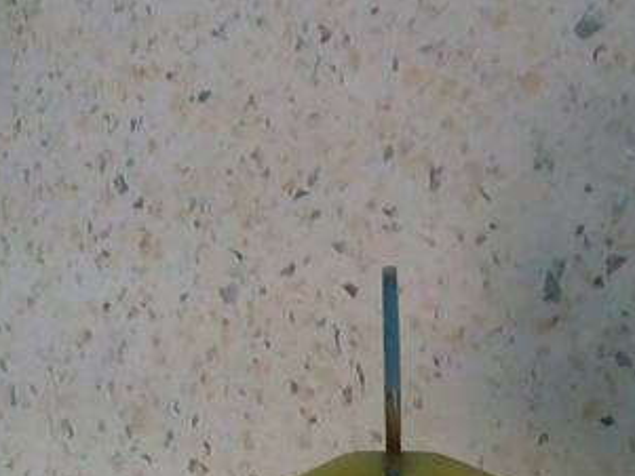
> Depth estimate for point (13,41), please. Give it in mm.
209
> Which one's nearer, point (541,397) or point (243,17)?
point (541,397)
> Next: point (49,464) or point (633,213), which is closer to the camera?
point (633,213)
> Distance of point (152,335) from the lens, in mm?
164
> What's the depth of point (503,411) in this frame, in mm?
115
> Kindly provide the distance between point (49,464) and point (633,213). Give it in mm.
133
